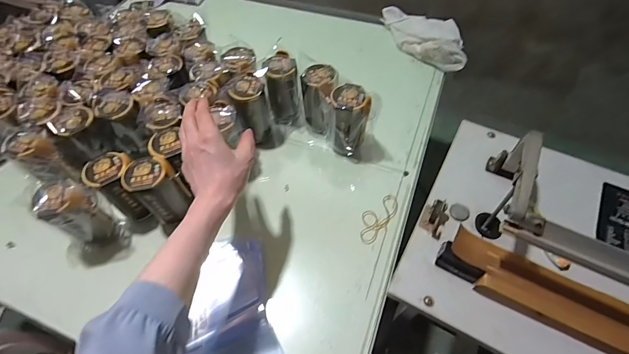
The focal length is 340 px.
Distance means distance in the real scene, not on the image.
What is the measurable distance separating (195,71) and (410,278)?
1.759 ft

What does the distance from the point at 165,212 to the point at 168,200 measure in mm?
22

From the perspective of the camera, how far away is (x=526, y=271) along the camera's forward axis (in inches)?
14.46

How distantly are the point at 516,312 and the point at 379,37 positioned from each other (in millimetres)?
711

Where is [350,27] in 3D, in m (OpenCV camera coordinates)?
(0.090, -0.378, 0.857)

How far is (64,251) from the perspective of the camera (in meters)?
0.595

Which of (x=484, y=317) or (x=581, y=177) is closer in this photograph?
(x=484, y=317)

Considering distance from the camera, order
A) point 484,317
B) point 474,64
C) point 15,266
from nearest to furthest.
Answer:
point 484,317, point 15,266, point 474,64

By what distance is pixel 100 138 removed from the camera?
620 millimetres

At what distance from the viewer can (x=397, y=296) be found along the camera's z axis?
38.8cm

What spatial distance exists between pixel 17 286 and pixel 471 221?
73.0 cm

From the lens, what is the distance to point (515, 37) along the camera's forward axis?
1.158 m

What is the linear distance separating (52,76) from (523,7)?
1.271 meters

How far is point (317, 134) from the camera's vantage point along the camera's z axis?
0.723 metres

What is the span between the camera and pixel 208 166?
419 millimetres

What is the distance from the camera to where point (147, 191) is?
0.522 meters

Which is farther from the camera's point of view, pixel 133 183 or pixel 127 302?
pixel 133 183

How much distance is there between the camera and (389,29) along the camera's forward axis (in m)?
0.910

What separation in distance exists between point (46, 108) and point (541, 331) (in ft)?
2.692

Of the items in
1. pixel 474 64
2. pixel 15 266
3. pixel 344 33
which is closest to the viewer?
pixel 15 266

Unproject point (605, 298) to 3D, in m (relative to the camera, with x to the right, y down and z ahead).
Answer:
(0.306, 0.128, 0.352)

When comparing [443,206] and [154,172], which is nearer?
[443,206]

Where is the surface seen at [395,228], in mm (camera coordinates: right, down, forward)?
(145, 93, 599)
